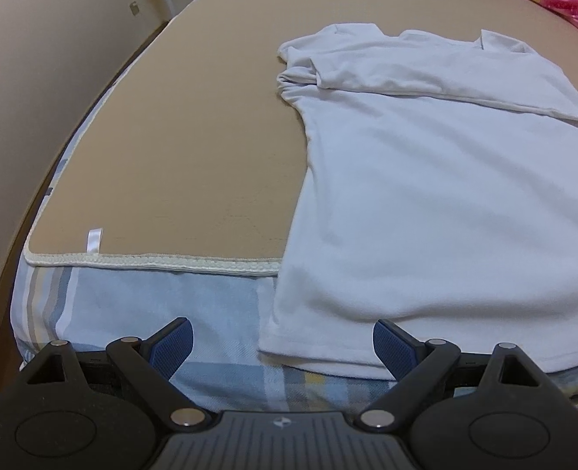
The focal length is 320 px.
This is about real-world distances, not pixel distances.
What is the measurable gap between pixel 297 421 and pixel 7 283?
1690mm

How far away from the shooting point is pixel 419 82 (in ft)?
1.27

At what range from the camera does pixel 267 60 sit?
49.2 centimetres

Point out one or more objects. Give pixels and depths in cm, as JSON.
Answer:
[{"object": "striped sheet", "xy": [129, 310], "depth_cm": 29.3}]

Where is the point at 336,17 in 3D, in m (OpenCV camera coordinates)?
(0.101, -0.454, 0.577)

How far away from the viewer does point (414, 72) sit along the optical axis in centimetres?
39.6

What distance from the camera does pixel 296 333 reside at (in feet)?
0.84

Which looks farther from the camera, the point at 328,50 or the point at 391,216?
the point at 328,50

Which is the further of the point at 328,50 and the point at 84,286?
the point at 328,50

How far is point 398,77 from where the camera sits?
39.8 cm

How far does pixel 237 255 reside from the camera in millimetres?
309

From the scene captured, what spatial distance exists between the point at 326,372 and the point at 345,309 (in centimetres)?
5.2

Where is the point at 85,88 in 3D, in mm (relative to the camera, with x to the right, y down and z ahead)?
(-1149, -868, 1508)

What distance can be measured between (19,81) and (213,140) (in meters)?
1.48

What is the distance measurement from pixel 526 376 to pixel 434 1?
899 mm

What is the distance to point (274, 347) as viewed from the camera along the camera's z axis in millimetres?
253

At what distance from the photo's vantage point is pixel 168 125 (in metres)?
0.44

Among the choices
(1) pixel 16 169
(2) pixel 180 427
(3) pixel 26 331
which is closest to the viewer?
(2) pixel 180 427
